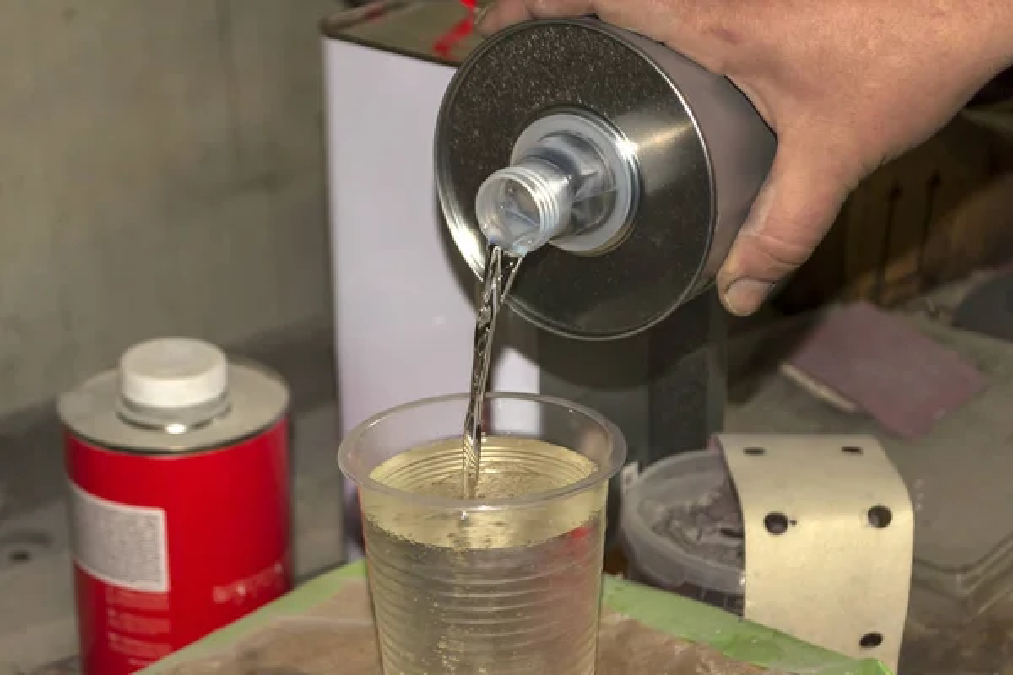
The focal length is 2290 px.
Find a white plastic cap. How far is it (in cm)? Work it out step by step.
Location: (173, 373)
Edge pixels: (120, 375), (227, 372)
Apparent span = sqrt((227 - 120)^2 + (375 - 372)^2) = 107 px
Real span ≈ 3.9 cm
Depth = focal length * real span / apparent span = 2290 * 3.9 / 107 = 83.5 cm
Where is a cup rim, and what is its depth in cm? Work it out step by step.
Location: (487, 503)
Edge pixels: (338, 459), (625, 453)
Apparent span = sqrt((625 - 338)^2 + (459 - 453)^2) = 287 px
Real span ≈ 8.5 cm
Depth = focal length * real span / apparent span = 2290 * 8.5 / 287 = 67.8 cm
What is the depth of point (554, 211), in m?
0.688
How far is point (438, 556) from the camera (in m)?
0.667
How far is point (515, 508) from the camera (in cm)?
65.4
